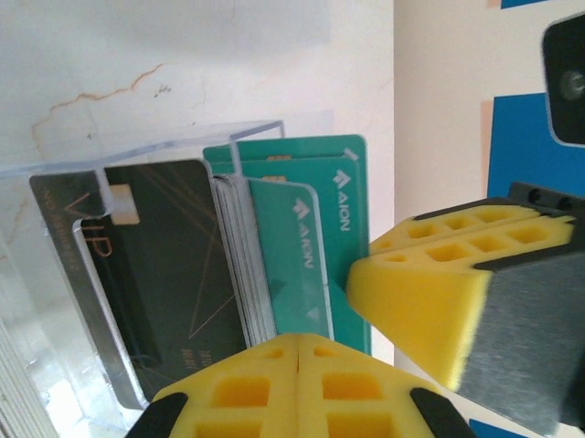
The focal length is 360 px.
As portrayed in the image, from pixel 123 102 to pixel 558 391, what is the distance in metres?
0.193

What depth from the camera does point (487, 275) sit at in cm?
8.4

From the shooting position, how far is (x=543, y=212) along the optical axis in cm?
12.0

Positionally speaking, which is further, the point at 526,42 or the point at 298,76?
the point at 526,42

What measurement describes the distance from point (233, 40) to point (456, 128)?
0.404 metres

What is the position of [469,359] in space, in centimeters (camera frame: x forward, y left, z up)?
(8.9, -4.4, -3.5)

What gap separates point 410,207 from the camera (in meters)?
0.581

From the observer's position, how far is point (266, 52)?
0.256 metres

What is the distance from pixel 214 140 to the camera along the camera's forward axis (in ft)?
0.719

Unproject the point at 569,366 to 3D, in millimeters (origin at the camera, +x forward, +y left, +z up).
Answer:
(90, -70, -38)

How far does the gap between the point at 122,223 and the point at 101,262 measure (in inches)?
0.60

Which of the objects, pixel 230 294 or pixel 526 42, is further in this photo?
pixel 526 42

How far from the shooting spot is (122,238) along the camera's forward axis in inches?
3.86

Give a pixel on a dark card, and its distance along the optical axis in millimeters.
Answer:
(164, 256), 97 millimeters

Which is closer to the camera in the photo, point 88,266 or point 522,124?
point 88,266

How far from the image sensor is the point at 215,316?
0.099 m

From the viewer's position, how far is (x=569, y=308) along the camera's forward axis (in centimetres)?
8.6

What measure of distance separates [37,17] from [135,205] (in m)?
0.100
